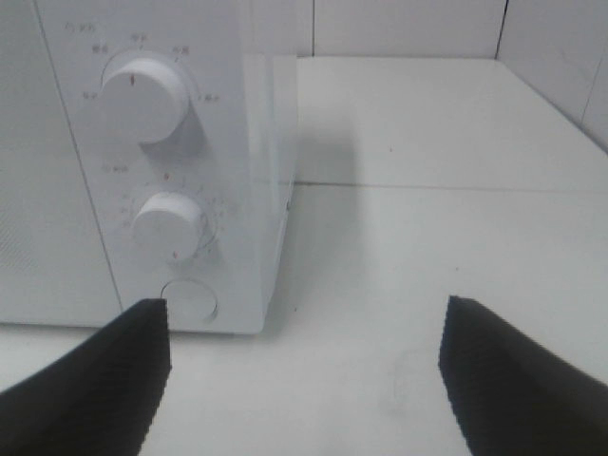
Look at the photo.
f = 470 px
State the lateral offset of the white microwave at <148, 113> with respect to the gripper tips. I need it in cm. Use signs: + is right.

-7.0

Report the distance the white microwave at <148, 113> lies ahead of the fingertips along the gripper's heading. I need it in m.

0.124

